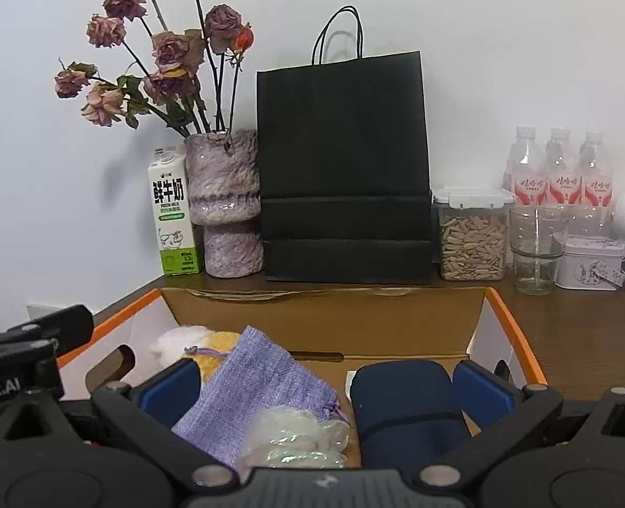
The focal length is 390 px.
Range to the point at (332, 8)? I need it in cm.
~56.5 cm.

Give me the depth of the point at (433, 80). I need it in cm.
~55.6 cm.

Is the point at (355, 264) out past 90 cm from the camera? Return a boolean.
False

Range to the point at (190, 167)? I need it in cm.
~59.2 cm.

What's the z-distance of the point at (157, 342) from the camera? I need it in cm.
~31.7 cm.

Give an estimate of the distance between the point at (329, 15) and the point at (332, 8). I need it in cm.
~1.6 cm.

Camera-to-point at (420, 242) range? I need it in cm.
~51.8 cm.

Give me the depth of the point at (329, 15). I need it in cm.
~57.0 cm.

